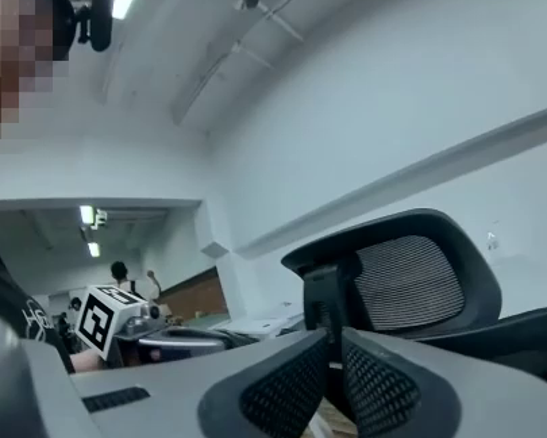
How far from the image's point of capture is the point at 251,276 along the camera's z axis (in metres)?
2.229

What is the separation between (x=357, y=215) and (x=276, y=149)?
902 mm

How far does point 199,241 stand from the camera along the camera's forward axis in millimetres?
2429

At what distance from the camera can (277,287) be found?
195.9cm

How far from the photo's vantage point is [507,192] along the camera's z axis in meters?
0.637

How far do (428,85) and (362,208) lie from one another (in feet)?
3.005

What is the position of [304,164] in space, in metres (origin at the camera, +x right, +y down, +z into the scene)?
(0.226, -0.421, 1.533)

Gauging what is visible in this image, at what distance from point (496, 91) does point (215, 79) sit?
2320 mm

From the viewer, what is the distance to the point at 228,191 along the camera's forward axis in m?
2.251

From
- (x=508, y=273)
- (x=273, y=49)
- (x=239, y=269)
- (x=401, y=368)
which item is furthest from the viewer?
(x=239, y=269)

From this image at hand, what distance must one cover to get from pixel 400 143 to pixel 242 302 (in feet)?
6.662

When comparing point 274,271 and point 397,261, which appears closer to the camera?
point 397,261

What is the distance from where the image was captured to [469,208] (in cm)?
80.7

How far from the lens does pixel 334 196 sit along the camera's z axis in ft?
4.466

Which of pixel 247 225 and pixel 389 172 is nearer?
pixel 389 172

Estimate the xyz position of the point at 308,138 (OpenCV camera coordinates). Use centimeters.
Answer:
(24.7, -61.9, 150.0)

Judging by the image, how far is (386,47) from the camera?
102.3 centimetres

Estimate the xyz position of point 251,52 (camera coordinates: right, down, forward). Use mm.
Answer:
(-277, -1473, 1598)

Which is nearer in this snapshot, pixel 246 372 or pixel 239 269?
pixel 246 372

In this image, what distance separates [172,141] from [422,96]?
8.045 ft

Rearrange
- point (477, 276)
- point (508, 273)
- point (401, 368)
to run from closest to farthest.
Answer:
point (401, 368), point (477, 276), point (508, 273)

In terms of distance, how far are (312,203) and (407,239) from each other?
1318mm

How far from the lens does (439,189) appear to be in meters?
0.934
